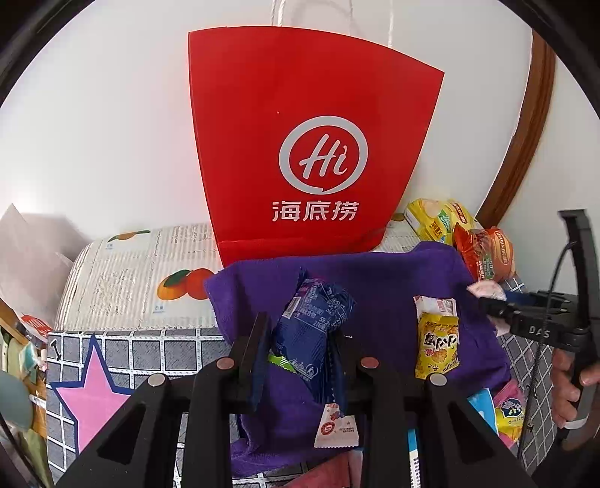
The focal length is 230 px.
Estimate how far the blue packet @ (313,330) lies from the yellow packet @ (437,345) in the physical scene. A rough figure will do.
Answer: 18 cm
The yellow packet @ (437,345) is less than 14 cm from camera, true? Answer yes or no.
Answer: no
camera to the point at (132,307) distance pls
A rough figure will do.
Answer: 24 cm
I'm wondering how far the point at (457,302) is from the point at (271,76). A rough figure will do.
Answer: 35 cm
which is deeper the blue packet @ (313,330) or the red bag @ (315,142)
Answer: the red bag
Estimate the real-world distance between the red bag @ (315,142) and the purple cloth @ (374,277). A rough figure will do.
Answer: 18 cm
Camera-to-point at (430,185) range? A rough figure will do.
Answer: 40 cm
